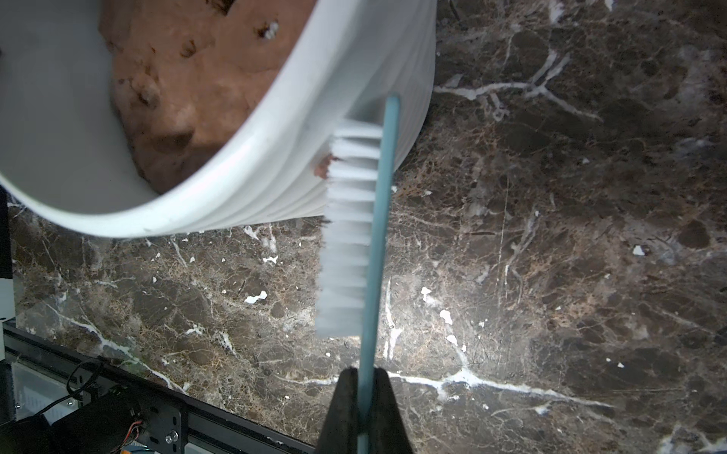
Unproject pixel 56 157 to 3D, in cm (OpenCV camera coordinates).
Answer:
(-12.1, -2.8, 10.1)

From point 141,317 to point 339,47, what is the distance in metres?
0.413

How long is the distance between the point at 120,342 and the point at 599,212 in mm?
540

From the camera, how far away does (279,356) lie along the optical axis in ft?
0.888

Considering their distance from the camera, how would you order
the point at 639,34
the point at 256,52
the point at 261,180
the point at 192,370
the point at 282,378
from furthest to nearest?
the point at 192,370 → the point at 282,378 → the point at 639,34 → the point at 256,52 → the point at 261,180

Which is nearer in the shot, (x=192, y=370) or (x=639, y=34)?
(x=639, y=34)

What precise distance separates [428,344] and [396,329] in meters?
0.030

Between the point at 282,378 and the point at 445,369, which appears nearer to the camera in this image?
the point at 445,369

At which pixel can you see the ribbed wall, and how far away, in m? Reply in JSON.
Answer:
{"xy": [275, 165], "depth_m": 0.066}

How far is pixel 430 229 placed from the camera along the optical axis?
0.709 feet

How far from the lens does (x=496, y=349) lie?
8.24 inches

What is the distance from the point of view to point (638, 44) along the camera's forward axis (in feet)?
0.553

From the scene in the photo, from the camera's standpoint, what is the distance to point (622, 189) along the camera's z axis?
0.582ft

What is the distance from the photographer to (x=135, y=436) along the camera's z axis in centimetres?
32.8

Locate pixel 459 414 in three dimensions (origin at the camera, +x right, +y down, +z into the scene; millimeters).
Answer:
(88, 148, 222)

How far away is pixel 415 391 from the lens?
0.760ft

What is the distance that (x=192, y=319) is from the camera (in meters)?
0.301

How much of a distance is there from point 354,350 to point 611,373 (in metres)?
0.200
